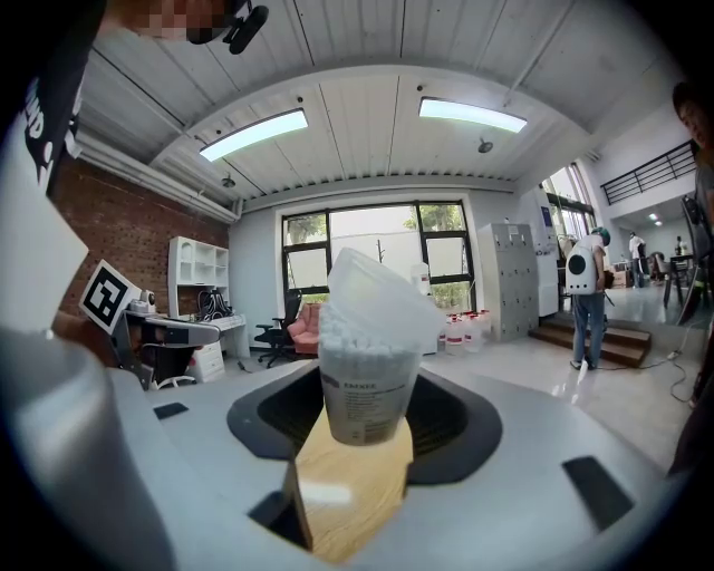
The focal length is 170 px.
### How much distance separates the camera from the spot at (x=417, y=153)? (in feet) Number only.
6.7

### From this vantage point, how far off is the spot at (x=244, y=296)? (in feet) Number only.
9.0

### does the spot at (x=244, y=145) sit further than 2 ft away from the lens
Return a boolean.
True

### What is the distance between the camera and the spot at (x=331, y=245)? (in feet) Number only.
10.1

